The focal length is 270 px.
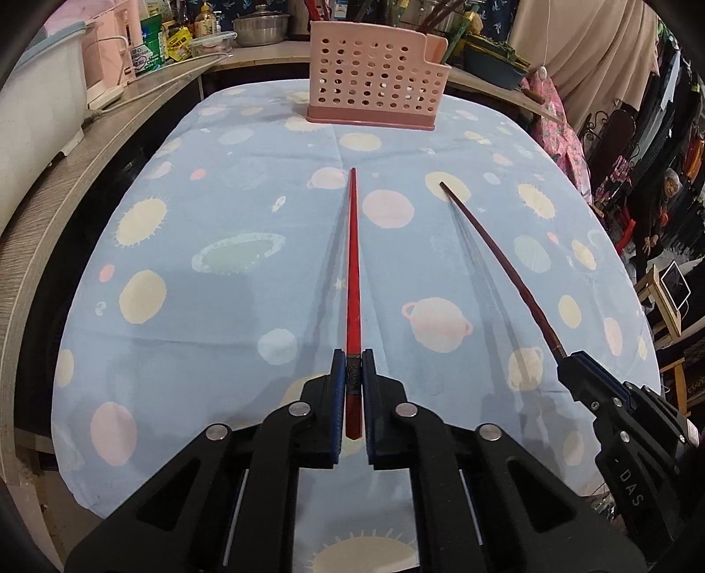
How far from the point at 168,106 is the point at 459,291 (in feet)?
1.961

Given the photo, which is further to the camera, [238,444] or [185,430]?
[185,430]

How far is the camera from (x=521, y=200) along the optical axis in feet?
0.890

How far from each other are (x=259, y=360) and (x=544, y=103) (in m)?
1.213

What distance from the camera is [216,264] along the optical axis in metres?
0.183

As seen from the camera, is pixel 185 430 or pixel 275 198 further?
pixel 275 198

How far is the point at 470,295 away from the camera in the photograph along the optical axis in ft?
0.631

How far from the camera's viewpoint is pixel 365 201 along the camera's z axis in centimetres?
23.2

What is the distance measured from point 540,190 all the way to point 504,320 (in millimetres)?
242

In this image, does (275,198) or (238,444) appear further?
(275,198)

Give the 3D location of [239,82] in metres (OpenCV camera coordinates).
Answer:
(-0.288, -0.515, 0.497)

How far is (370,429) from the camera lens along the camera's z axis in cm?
7.3

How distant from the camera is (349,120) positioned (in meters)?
0.314

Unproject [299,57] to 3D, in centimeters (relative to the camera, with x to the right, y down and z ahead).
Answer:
(-12.5, -52.9, 45.1)

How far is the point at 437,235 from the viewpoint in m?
0.221

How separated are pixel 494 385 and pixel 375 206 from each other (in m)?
0.172

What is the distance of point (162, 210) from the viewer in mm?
207

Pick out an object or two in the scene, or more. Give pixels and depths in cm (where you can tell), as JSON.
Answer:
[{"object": "wood-grain counter", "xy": [66, 185]}, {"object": "white plastic tub", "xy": [31, 102]}, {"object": "glossy bright-red chopstick", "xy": [353, 265], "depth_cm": 17.1}, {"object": "table", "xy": [185, 273], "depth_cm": 17.6}, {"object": "pink plastic caddy", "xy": [375, 84], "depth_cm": 27.0}]
